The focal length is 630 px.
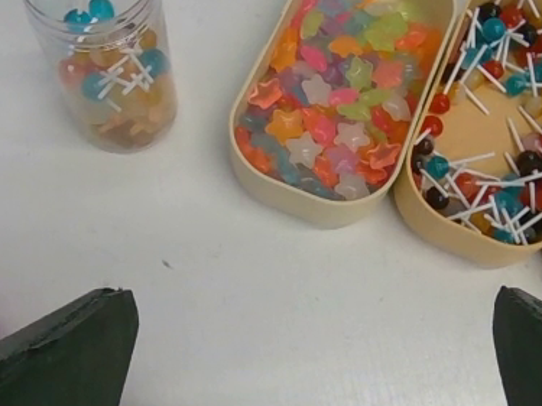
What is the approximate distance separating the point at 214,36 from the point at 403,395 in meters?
0.264

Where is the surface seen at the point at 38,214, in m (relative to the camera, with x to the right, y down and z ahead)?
(-0.137, 0.007, 0.381)

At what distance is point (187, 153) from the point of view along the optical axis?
399 mm

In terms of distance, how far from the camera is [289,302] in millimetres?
365

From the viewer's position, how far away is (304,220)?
38.5 cm

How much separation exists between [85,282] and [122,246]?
2.9 cm

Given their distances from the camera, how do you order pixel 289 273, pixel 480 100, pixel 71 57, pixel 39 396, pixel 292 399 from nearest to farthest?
pixel 39 396 → pixel 71 57 → pixel 292 399 → pixel 289 273 → pixel 480 100

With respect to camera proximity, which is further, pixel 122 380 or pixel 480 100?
pixel 480 100

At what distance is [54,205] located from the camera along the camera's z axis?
0.383 meters

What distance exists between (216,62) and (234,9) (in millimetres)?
46

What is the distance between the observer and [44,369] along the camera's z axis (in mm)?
104

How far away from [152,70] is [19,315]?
155mm

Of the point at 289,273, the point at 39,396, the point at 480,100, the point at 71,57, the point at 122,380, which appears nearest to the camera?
the point at 39,396

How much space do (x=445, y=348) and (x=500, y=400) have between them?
1.67 inches

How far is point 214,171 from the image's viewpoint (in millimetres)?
396

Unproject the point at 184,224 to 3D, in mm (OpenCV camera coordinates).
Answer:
(-51, 13, 381)

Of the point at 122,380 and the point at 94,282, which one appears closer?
the point at 122,380

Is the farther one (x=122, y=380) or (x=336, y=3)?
(x=336, y=3)

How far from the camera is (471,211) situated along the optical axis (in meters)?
0.366

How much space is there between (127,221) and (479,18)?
271mm

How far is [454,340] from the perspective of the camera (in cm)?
36.0

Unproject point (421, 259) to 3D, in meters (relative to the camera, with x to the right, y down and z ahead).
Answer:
(0.093, 0.035, 0.378)

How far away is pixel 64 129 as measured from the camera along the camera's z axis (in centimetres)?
40.3
